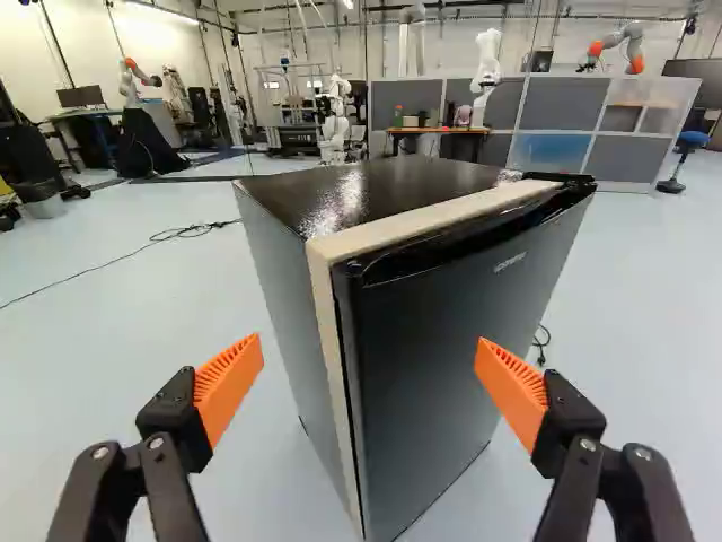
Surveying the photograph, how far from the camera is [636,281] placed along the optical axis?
167.3 cm

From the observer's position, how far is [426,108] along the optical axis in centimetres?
303.7

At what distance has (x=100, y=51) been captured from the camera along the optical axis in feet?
15.32

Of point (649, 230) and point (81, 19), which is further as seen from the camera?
point (81, 19)

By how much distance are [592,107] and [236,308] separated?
4094mm

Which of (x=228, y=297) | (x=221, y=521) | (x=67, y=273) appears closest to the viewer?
(x=221, y=521)

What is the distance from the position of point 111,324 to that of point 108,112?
536.6 cm

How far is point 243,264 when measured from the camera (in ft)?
6.36

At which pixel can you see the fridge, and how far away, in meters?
(452, 339), 0.361 meters

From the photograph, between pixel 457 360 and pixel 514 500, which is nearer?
pixel 457 360

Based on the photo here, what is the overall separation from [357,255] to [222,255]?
2.15 metres

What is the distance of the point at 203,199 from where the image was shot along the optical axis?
11.071 feet

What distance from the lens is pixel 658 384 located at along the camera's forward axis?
104.9 centimetres

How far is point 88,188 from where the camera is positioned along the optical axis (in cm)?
396.3

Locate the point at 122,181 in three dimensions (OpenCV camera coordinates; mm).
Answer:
(-4167, -1692, 4413)

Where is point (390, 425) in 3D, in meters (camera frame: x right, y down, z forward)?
(0.026, 0.196, 0.370)

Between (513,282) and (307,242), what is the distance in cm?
30.7

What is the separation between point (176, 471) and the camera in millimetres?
92
